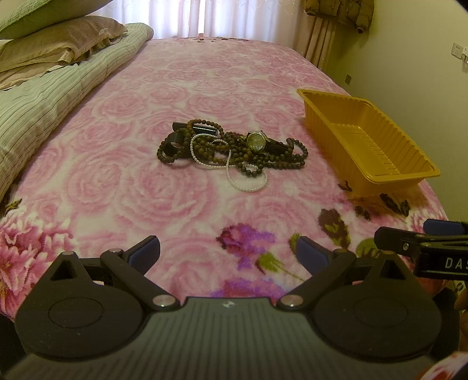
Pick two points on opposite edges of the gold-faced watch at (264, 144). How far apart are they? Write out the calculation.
Actual size ≈ 5.9 cm
Edge pixels: (246, 134), (280, 154)
Size in the image = √((280 − 246)² + (154 − 134)²) = 39 px
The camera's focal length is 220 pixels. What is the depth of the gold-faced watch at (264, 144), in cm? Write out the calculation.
Distance = focal length × actual size / size in the image = 220 × 5.9 / 39 = 33.3 cm
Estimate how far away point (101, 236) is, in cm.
20.6
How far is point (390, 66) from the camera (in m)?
1.119
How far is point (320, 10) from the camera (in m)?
1.252
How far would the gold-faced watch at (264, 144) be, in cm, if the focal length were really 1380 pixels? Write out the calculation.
Distance = focal length × actual size / size in the image = 1380 × 5.9 / 39 = 208.8 cm
